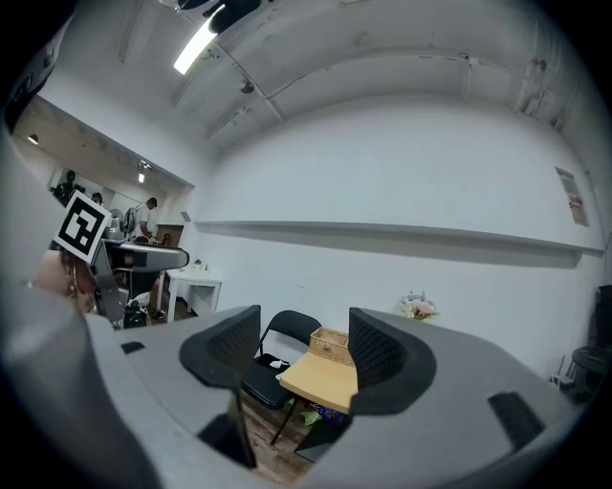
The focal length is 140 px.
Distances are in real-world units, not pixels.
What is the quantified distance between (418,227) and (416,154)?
22.42 inches

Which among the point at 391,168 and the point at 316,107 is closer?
the point at 391,168

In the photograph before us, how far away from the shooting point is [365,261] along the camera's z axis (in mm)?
951

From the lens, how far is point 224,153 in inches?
96.43

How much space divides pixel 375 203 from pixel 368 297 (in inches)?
24.21

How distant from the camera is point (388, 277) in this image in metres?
0.853

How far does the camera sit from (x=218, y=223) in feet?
6.103

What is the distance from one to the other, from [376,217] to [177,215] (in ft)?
13.982

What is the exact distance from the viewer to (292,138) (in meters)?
1.488

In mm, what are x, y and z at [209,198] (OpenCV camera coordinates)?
(-1600, -704, 2080)

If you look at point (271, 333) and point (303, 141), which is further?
point (303, 141)

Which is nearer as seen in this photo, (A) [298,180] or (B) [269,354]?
(B) [269,354]

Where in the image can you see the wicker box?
(330,341)

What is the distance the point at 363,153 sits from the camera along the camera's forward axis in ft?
3.290

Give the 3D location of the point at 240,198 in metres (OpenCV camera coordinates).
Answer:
(-0.786, -0.506, 1.593)

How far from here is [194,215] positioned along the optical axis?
7.333ft

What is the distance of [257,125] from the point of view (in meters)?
1.868

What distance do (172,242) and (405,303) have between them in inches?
180.77
